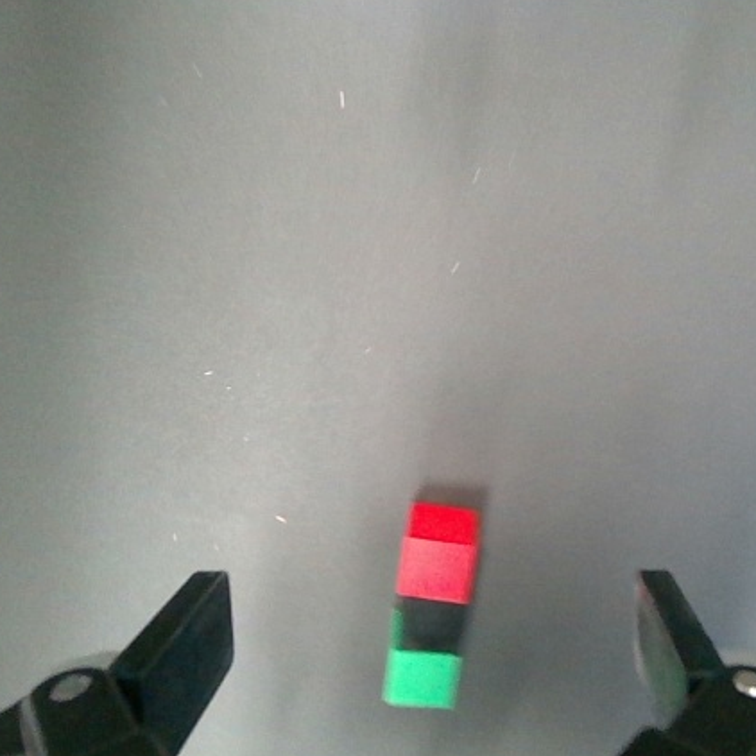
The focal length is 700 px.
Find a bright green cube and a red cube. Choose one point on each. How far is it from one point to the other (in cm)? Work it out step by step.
Bright green cube: pixel (421, 679), depth: about 35.6 cm
Red cube: pixel (443, 536), depth: about 33.8 cm
Difference across the image: about 8.0 cm
Depth difference = 35.6 - 33.8 = 1.8 cm
Straight-line distance = sqrt(difference across the image^2 + depth difference^2) = sqrt(8.0^2 + 1.8^2) = 8.2 cm
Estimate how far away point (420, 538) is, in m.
0.33
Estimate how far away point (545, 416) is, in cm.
35.9
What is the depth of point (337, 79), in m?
0.30
